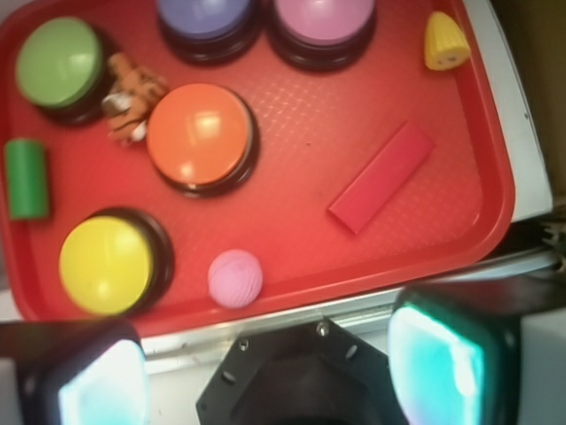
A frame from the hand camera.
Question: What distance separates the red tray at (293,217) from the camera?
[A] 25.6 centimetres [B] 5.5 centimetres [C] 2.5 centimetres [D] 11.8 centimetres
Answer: A

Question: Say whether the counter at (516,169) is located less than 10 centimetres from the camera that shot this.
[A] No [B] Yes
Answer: A

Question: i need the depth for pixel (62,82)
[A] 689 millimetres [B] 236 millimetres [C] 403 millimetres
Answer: B

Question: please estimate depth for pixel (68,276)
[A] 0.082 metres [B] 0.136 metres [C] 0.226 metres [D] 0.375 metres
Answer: C

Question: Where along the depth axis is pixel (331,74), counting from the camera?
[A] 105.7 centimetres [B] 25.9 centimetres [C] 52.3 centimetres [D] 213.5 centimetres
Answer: B

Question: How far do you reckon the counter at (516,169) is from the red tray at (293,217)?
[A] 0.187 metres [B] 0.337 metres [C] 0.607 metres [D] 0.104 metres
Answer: A

